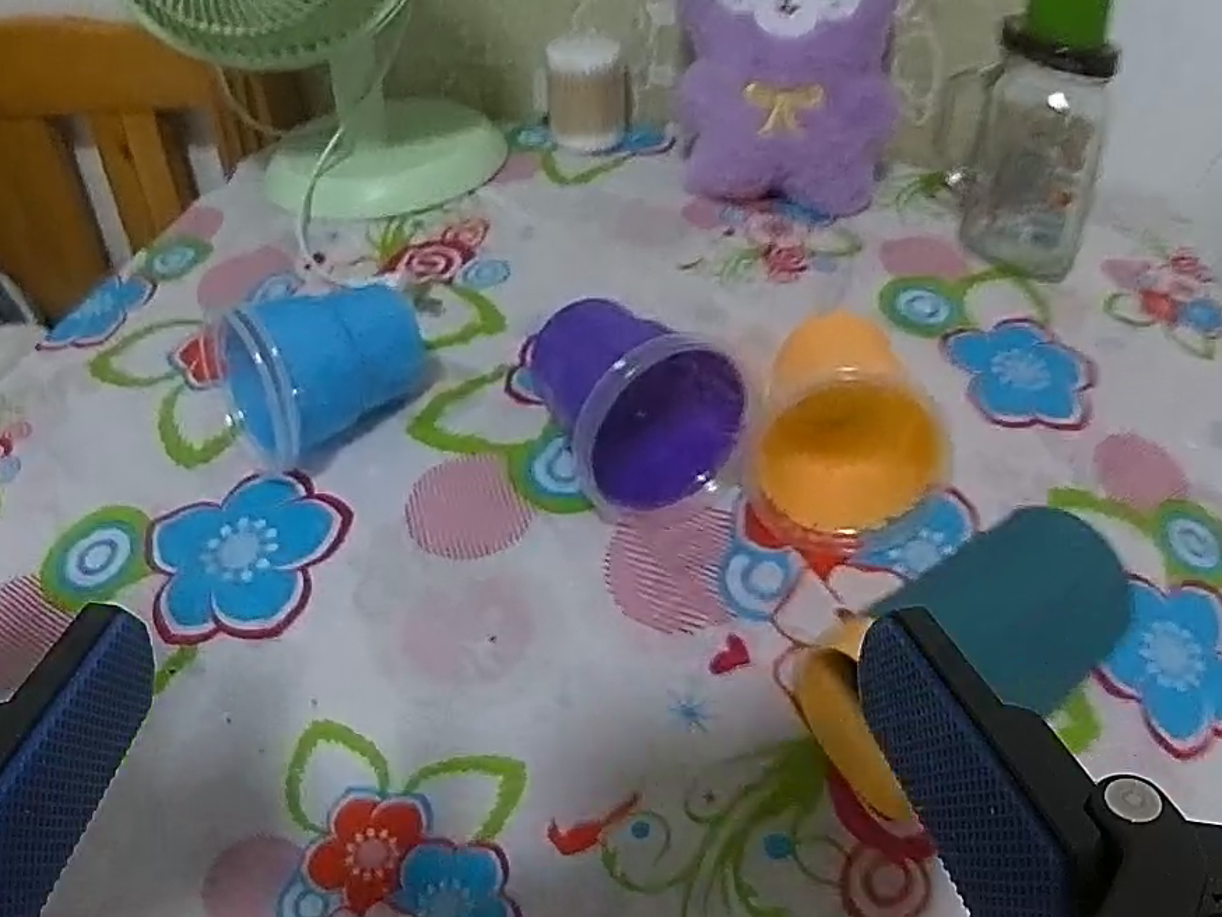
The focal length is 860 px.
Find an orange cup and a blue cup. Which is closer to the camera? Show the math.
Orange cup: at (849, 429), depth ≈ 31.4 cm
Blue cup: at (325, 376), depth ≈ 34.5 cm
Depths: 31.4 < 34.5
Closer: orange cup
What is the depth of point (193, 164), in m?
0.794
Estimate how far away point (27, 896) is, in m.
0.067
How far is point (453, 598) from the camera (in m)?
0.307
